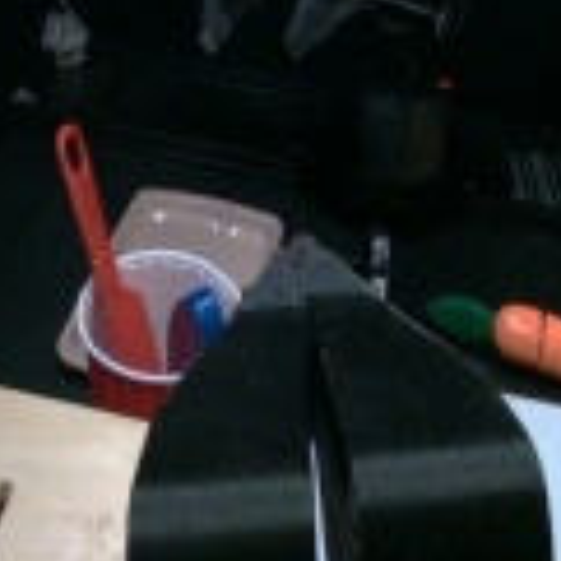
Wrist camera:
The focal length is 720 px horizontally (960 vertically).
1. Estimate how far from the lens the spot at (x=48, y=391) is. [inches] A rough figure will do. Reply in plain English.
The spot at (x=48, y=391) appears at a camera distance of 20 in.
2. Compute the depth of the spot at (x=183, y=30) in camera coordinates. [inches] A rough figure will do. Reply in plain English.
The range from the camera to the spot at (x=183, y=30) is 36 in.
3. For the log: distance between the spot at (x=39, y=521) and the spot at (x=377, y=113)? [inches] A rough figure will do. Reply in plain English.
Measured point to point, the spot at (x=39, y=521) and the spot at (x=377, y=113) are 18 in apart.
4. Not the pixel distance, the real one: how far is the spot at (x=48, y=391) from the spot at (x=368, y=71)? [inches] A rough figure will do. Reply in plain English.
The distance of the spot at (x=48, y=391) from the spot at (x=368, y=71) is about 15 in.
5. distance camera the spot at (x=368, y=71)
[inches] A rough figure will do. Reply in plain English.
Looking through the camera, the spot at (x=368, y=71) is about 28 in away.
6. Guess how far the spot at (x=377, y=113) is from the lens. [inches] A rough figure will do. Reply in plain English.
The spot at (x=377, y=113) has a depth from the camera of 27 in.
